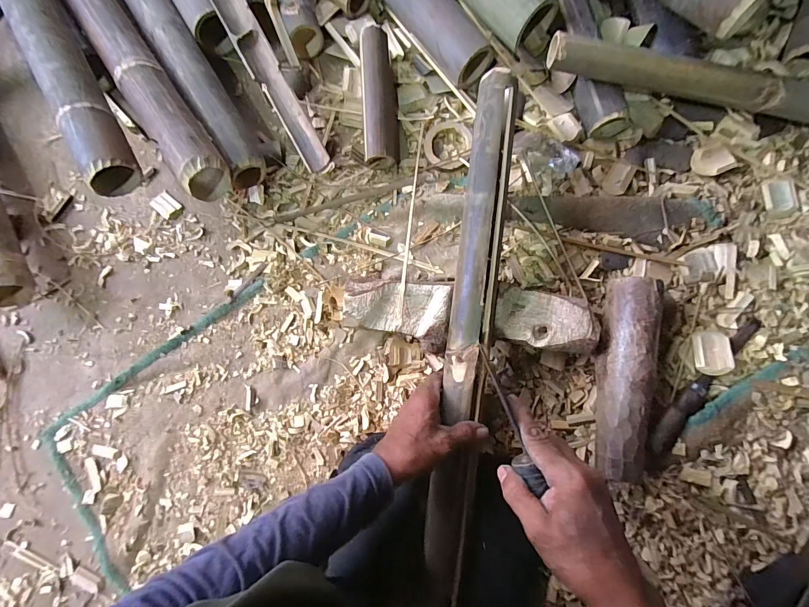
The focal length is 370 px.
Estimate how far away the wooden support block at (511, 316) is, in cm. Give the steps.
Edges: (342, 314), (600, 326)
True size ≈ 34.5 cm
Apparent size = √((600 − 342)² + (326 − 314)²) = 258 px
Depth = focal length × true size ÷ apparent size = 370 × 34.5 ÷ 258 = 49.5 cm
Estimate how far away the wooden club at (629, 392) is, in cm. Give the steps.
Edges: (634, 276), (617, 481)
True size ≈ 26.4 cm
Apparent size = √((634 − 617)² + (481 − 276)²) = 206 px
Depth = focal length × true size ÷ apparent size = 370 × 26.4 ÷ 206 = 47.4 cm
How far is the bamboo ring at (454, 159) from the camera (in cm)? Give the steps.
Edges: (447, 120), (447, 170)
True size ≈ 7.6 cm
Apparent size = 170 − 120 = 50 px
Depth = focal length × true size ÷ apparent size = 370 × 7.6 ÷ 50 = 56.2 cm
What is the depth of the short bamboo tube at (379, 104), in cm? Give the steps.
Edges: (375, 25), (383, 167)
True size ≈ 21.3 cm
Apparent size = √((383 − 375)² + (167 − 25)²) = 142 px
Depth = focal length × true size ÷ apparent size = 370 × 21.3 ÷ 142 = 55.5 cm
